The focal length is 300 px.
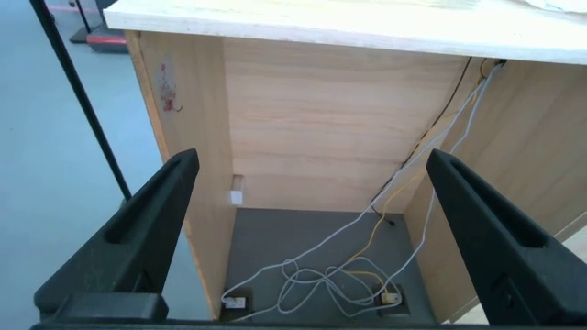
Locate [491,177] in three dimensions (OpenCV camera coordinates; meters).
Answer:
(0.538, 0.012, 0.848)

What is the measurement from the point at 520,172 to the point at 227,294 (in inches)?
37.24

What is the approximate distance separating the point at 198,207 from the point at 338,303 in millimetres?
703

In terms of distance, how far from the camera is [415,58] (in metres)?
0.851

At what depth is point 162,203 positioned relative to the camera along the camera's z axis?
0.111 m

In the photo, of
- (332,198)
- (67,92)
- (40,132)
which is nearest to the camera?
(332,198)

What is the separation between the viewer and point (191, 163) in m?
0.142

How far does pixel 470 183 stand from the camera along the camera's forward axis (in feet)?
0.416

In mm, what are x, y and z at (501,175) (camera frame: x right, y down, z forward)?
(542, 6, 812)

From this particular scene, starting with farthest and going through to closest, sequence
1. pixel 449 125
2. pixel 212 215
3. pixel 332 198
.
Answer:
1. pixel 332 198
2. pixel 449 125
3. pixel 212 215

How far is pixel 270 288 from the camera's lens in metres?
1.098

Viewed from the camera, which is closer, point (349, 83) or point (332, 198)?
point (349, 83)

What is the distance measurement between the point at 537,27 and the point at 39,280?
1446 millimetres

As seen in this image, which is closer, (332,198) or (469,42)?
(469,42)

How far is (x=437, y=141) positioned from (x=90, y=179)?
1422 mm

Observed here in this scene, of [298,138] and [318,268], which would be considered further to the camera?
[318,268]

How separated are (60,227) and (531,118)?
1576 millimetres

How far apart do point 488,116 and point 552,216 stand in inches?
12.30

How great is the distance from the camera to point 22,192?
4.191 ft

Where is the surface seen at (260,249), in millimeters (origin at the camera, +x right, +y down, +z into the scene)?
(-134, 298, 1186)

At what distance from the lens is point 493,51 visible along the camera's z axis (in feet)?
0.932

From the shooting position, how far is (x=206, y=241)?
72.3 cm

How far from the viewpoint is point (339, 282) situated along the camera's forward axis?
112.9 cm
